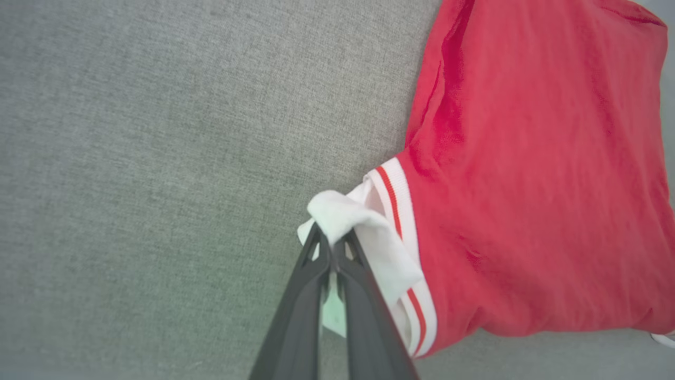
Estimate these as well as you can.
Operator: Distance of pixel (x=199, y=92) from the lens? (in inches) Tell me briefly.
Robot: About 4.9 in from the camera.
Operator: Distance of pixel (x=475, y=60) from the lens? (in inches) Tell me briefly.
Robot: About 6.3 in from the camera.
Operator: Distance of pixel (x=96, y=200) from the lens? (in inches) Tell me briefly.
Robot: About 4.4 in from the camera.
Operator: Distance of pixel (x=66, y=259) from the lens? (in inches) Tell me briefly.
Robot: About 4.3 in from the camera.
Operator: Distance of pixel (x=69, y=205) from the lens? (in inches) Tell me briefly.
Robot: About 4.3 in from the camera.
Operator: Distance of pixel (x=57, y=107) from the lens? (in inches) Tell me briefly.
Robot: About 4.3 in from the camera.
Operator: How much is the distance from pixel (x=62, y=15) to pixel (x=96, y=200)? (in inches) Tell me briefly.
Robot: 3.4 in or so.
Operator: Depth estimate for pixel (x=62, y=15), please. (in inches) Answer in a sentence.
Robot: It's roughly 4.3 in from the lens.
